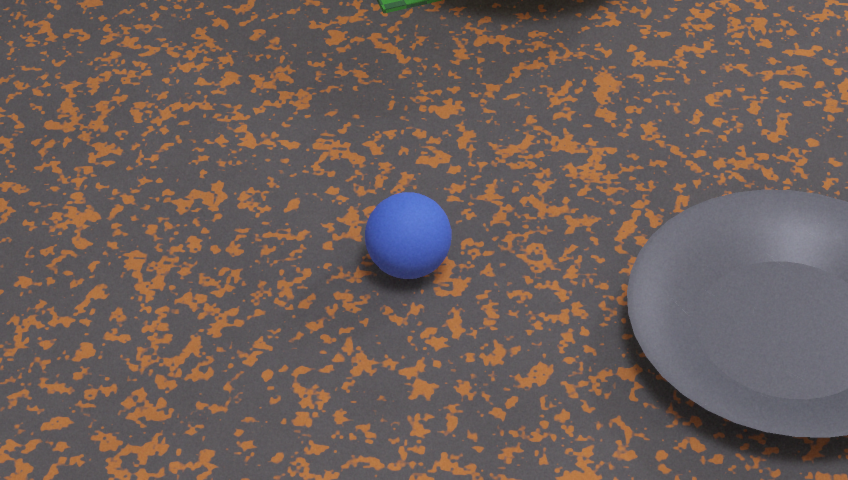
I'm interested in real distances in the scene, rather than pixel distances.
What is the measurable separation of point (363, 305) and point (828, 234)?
218mm

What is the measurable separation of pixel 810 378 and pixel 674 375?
64 millimetres

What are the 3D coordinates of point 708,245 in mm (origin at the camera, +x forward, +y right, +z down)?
(816, 131, 3)

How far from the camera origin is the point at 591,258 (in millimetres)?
827

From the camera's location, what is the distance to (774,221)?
824mm

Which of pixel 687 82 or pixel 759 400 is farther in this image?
pixel 687 82

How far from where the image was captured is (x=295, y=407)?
768mm

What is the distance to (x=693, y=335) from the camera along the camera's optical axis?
0.79 meters

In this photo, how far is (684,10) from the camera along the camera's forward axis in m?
0.95

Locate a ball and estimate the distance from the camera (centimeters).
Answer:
(408, 235), 79.1 centimeters

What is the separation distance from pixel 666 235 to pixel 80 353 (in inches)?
10.67

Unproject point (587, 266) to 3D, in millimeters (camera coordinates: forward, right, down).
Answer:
(824, 76, 12)

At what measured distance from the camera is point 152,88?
915 millimetres

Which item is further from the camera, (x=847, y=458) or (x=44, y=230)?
(x=44, y=230)

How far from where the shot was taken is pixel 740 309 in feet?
2.62

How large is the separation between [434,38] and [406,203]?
169mm

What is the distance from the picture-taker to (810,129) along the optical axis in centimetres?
88.7

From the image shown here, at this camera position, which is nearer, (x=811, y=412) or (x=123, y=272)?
(x=811, y=412)
